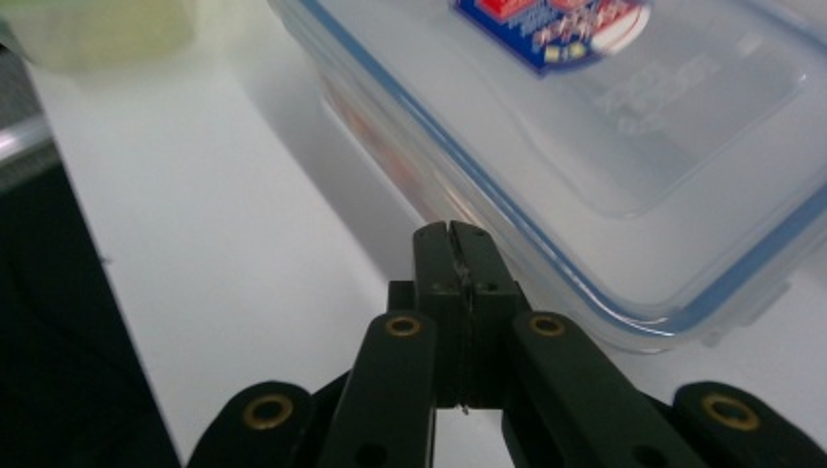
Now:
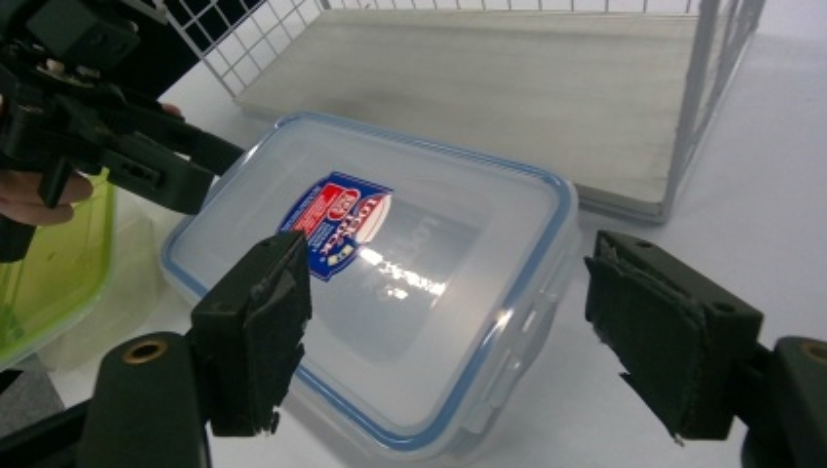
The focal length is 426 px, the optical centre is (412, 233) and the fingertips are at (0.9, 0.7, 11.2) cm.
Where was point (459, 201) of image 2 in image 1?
[749, 57]
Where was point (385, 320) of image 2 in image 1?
[623, 158]
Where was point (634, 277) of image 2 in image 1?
out of view
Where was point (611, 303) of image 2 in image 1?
out of view
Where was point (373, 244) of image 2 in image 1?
[617, 59]
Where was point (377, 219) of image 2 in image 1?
[626, 31]
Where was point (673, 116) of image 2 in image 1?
out of view
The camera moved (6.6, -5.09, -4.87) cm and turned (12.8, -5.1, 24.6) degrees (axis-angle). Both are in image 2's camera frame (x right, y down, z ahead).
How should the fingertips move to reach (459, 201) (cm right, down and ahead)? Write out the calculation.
In image 1: (749, 57)
Lens distortion: small
Without the rotation = (749, 57) rotated by (-12.8, 5.1, -24.6) degrees = (692, 26)
Shift in x = 692 - 459 = 233 px
Pixels from centre = 692 - 412 = 280 px
Depth = (focal length * move right - pixels from centre * move ahead) / shift = (426 * 6.6 - 280 * (-4.87)) / 233 = (2811.6 - (-1363.6)) / 233 = 4175.2 / 233 = 17.9 cm
Right of the camera = (x - centre x) * depth / focal length = (459 - 412) * 17.9 / 426 = 2.0 cm
Down from the camera = (y - centre y) * depth / focal length = (201 - 233) * 17.9 / 426 = -1.3 cm
Offset = (right, down, depth) - fingertips = (2.0, -1.3, 17.9) - (0.9, 0.7, 11.2) = (1.1, -2.0, 6.7) cm
Would the fingertips close on that exact spot? no
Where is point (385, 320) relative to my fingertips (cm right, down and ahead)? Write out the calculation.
In image 1: (623, 158)
Lens distortion: small
Without the rotation = (623, 158) rotated by (-12.8, 5.1, -24.6) degrees = (631, 161)
Shift in x = 631 - 385 = 246 px
Pixels from centre = 631 - 412 = 219 px
Depth = (focal length * move right - pixels from centre * move ahead) / shift = (426 * 6.6 - 219 * (-4.87)) / 246 = (2811.6 - (-1066.53)) / 246 = 3878.13 / 246 = 15.8 cm
Right of the camera = (x - centre x) * depth / focal length = (385 - 412) * 15.8 / 426 = -1.0 cm
Down from the camera = (y - centre y) * depth / focal length = (320 - 233) * 15.8 / 426 = 3.2 cm
Offset = (right, down, depth) - fingertips = (-1.0, 3.2, 15.8) - (0.9, 0.7, 11.2) = (-1.9, 2.5, 4.6) cm
Would the fingertips close on that exact spot? no
